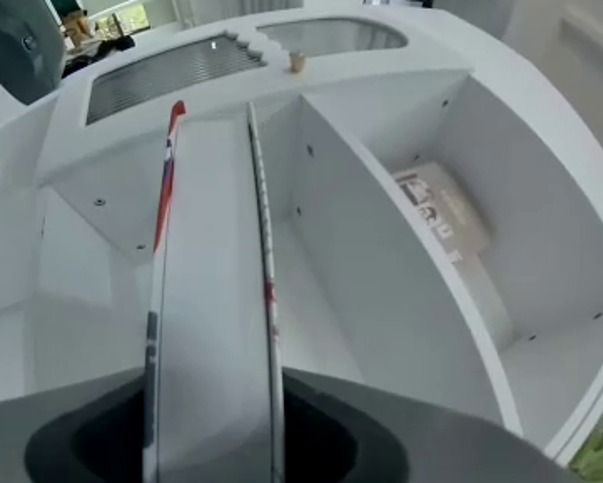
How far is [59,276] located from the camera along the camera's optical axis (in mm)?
166

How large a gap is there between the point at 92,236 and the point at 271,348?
323 mm

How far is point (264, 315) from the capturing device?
7.6 centimetres

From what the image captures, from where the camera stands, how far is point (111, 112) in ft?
0.746

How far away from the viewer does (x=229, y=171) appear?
95 mm

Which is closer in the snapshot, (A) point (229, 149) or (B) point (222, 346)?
(B) point (222, 346)

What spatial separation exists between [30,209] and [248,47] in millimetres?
369

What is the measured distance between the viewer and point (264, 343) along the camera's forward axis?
0.073 metres

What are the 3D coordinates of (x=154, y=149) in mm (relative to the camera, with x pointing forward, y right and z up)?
(226, -150, 101)

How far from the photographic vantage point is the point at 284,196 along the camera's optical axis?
16.25 inches

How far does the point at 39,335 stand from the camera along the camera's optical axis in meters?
0.118

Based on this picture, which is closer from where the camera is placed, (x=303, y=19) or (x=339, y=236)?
(x=339, y=236)

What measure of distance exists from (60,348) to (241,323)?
20.4 centimetres

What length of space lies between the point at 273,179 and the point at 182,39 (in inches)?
11.61

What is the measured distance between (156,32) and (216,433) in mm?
6244

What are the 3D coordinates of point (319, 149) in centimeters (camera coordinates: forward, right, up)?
(28.0, 2.3, 10.1)

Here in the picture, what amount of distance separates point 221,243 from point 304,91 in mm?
249

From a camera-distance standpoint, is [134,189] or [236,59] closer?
[134,189]

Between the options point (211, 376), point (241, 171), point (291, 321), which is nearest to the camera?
point (211, 376)

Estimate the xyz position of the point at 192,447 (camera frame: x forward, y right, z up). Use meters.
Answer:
(0.054, -0.026, -0.058)

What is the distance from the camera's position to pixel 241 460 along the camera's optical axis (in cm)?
5.6

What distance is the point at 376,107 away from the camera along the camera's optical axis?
33.7 cm

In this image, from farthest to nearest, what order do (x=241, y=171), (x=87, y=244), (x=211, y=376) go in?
(x=87, y=244)
(x=241, y=171)
(x=211, y=376)
